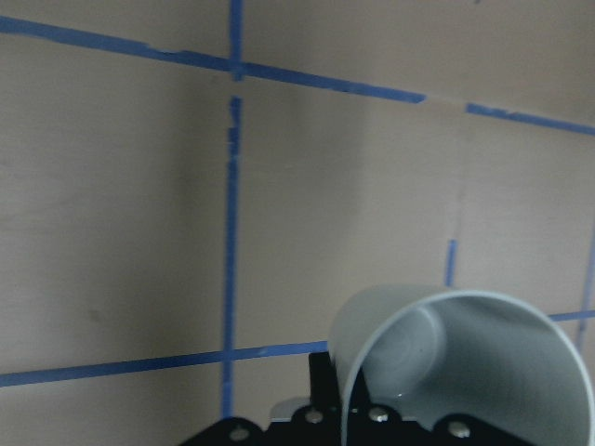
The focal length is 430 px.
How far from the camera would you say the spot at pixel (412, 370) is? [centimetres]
Approximately 20.5 centimetres.
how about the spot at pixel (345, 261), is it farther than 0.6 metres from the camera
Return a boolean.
False
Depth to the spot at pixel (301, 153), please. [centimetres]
Approximately 36.1 centimetres.
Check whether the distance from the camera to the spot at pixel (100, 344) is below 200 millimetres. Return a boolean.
False
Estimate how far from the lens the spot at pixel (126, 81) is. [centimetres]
Approximately 30.8 centimetres.
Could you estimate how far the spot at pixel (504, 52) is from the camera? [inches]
Approximately 16.2 inches.
